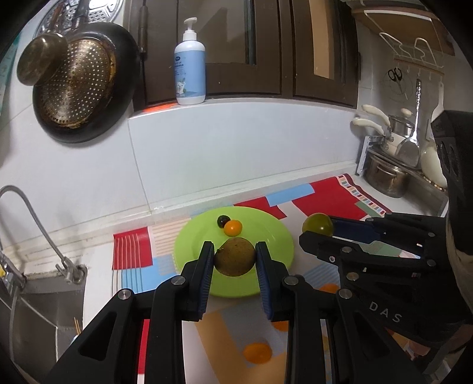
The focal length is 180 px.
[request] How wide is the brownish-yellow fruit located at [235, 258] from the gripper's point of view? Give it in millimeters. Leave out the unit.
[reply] 27
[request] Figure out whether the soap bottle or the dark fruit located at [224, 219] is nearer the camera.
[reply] soap bottle
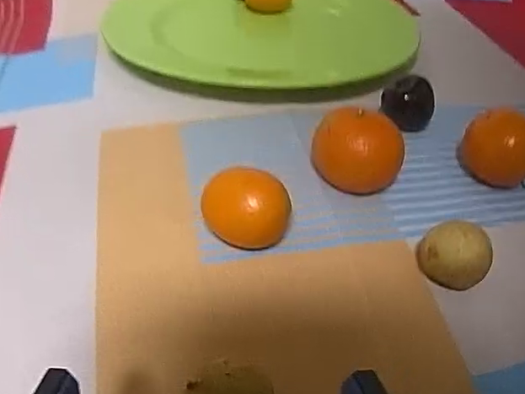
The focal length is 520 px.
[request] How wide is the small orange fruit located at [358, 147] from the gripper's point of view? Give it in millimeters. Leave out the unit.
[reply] 41
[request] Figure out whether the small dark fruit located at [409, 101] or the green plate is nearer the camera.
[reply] small dark fruit
